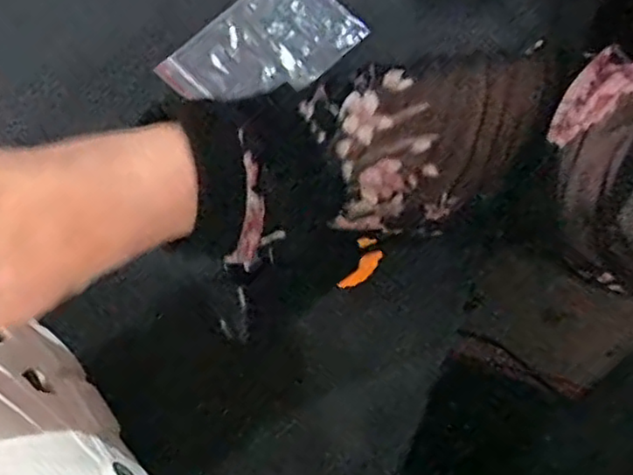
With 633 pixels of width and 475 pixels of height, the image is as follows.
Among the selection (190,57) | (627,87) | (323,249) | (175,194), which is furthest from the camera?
(190,57)

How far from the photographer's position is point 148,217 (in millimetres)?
223

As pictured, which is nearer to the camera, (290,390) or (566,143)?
(566,143)

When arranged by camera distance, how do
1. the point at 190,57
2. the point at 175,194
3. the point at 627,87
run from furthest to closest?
the point at 190,57, the point at 627,87, the point at 175,194

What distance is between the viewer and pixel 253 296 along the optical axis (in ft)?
1.13

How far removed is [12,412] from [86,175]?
0.10 meters

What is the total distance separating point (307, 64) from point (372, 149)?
15.1 cm

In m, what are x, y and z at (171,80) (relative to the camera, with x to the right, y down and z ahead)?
(-0.085, -0.091, 0.394)

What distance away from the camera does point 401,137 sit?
275 mm

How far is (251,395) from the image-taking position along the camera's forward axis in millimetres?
345

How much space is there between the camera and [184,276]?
34.4cm

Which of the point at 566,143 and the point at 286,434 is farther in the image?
the point at 286,434

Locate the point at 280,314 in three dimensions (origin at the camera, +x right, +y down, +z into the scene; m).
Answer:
(-0.019, 0.040, 0.345)

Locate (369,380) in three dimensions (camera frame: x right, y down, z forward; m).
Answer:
(0.027, 0.074, 0.342)

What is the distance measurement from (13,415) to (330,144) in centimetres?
16.1

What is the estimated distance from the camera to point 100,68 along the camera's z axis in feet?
1.32

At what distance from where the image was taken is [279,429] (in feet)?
1.12

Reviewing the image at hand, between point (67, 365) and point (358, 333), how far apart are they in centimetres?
14.3

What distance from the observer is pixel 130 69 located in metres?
0.40

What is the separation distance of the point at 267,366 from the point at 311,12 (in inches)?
8.42

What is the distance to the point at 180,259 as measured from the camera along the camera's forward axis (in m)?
0.34

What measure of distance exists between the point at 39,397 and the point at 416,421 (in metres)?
0.18

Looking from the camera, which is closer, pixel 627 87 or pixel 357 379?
pixel 627 87
